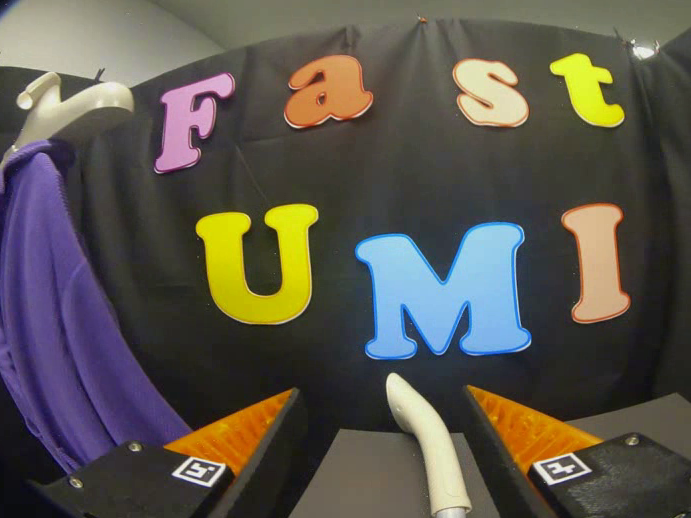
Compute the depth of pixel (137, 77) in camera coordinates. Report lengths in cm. 131.3 cm
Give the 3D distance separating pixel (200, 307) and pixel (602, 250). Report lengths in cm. 97.4 cm
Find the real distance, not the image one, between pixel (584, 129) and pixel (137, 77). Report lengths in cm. 211.3 cm
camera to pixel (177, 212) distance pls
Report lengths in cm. 82.9 cm
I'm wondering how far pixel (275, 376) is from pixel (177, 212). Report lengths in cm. 56.6 cm
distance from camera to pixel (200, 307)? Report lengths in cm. 79.9 cm
